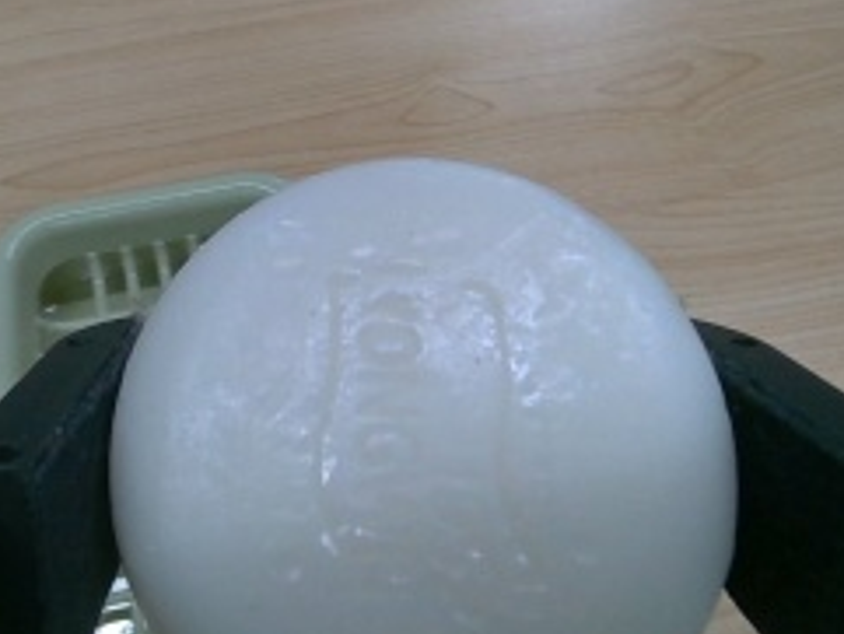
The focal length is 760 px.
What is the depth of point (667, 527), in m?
0.069
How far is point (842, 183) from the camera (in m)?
0.239
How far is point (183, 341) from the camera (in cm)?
7.6
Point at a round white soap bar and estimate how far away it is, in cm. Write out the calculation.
Location: (425, 467)
Edges: (113, 451), (730, 451)
Size in the image = 730 - 113 = 617 px
Physical size ~ 6.0 cm
Distance = focal length * physical size / size in the image = 760 * 6.0 / 617 = 7.4 cm
